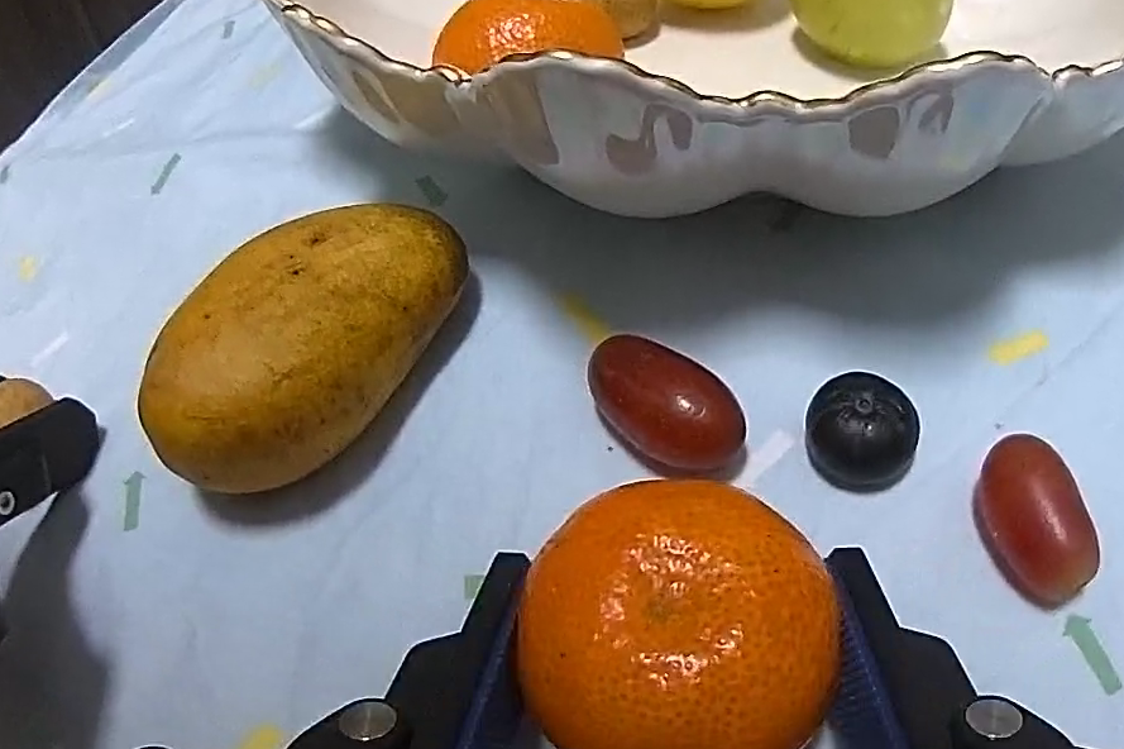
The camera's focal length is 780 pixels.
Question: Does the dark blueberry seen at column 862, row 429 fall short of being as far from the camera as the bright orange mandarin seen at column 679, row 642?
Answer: No.

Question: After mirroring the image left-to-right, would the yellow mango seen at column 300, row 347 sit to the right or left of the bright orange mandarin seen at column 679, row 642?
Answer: Right.

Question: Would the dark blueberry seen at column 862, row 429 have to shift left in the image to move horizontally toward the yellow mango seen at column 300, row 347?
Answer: Yes.

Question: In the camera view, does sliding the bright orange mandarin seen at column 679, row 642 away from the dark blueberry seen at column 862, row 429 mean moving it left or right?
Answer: Left.

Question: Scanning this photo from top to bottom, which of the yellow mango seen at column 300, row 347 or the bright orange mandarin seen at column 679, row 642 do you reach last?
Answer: The bright orange mandarin.

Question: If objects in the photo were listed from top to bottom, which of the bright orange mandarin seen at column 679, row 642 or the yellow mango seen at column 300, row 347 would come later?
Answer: The bright orange mandarin.

